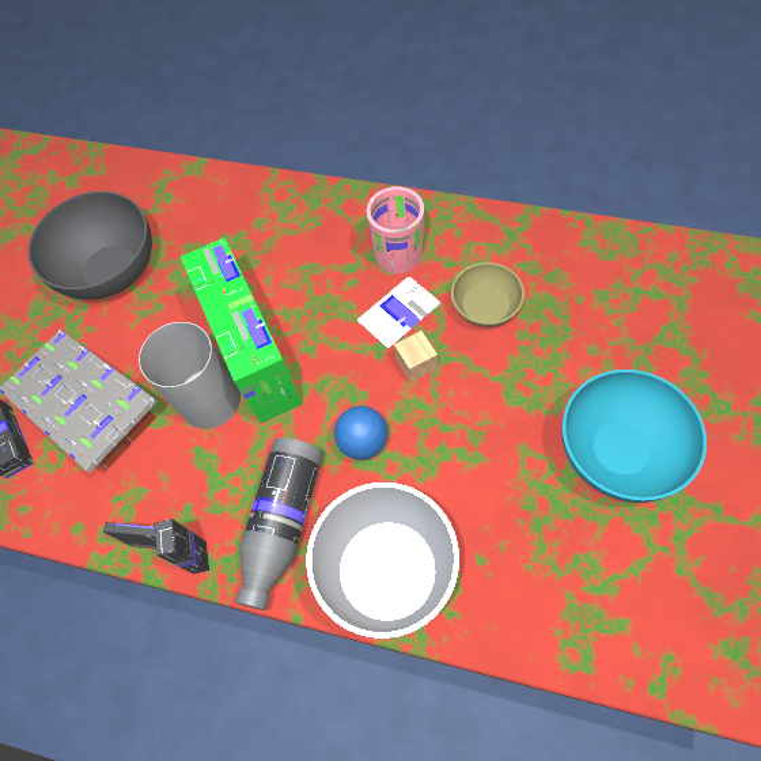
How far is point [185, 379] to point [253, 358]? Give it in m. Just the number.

0.151

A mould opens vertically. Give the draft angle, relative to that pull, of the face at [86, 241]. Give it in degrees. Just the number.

50

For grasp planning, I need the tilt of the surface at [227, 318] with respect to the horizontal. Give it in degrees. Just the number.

0

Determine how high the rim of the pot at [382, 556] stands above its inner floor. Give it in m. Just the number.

0.072

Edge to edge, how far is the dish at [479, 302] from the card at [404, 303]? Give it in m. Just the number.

0.020

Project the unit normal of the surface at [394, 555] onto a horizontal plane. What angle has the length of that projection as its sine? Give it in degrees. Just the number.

0

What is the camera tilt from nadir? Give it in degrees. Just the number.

25

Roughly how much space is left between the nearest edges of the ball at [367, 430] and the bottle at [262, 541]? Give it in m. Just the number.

0.016

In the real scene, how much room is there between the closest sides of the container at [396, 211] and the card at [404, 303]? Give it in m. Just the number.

0.008

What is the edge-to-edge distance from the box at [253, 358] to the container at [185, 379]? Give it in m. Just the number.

0.005

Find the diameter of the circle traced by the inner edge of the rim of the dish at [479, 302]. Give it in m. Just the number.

0.077

